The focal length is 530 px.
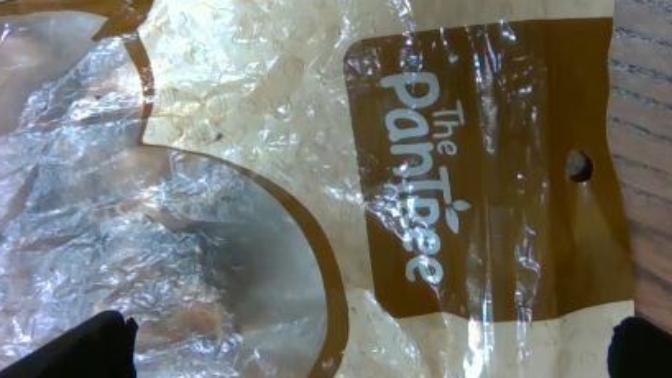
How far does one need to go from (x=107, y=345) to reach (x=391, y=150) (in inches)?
2.80

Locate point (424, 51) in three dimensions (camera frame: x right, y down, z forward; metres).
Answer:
(0.020, -0.031, 0.119)

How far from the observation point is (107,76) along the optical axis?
0.420ft

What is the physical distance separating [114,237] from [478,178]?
0.09 meters

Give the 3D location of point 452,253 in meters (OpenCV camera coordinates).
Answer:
(0.029, 0.016, 0.130)

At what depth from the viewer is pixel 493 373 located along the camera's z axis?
0.14m

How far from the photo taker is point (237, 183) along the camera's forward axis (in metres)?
0.14

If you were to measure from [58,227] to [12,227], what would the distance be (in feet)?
0.04

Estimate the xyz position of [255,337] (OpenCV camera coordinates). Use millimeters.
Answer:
(-20, 38, 141)

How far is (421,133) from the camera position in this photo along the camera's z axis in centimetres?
12.4

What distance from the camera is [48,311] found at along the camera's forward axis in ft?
0.47

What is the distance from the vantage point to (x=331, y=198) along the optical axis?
134 millimetres

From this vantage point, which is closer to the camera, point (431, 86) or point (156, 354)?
point (431, 86)

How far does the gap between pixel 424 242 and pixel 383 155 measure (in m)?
0.02

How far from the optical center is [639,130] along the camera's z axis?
0.12 m

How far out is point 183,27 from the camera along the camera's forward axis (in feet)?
0.41

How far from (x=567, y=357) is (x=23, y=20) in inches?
6.33

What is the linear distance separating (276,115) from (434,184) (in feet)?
0.14

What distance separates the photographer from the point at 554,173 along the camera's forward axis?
0.400ft

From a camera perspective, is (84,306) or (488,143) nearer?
(488,143)
